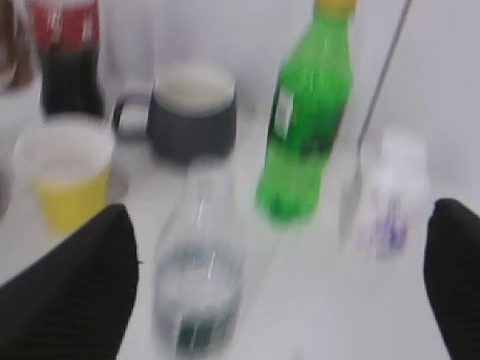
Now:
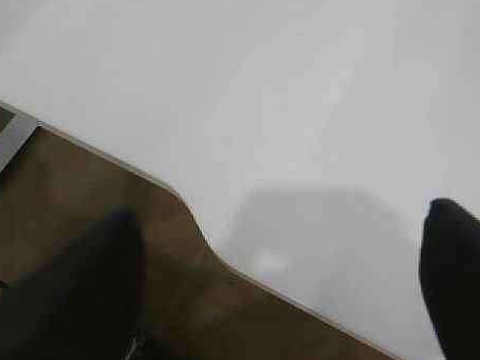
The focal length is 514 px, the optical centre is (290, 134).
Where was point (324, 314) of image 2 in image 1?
out of view
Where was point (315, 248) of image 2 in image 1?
out of view
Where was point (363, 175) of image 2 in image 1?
out of view
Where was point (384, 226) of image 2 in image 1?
out of view
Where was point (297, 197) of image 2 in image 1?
out of view
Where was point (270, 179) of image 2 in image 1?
out of view
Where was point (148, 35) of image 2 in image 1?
out of view
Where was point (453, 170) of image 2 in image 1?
out of view
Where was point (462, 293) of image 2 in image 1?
on the gripper
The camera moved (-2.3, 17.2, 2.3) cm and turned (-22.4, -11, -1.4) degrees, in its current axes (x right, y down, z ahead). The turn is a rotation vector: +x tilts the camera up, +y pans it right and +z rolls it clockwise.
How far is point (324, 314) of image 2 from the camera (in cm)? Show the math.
Match in image 1: out of view, so can't triangulate
Estimated depth ≈ 25.2 cm
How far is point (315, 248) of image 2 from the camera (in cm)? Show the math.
Match in image 1: out of view, so can't triangulate
Estimated depth ≈ 26.4 cm
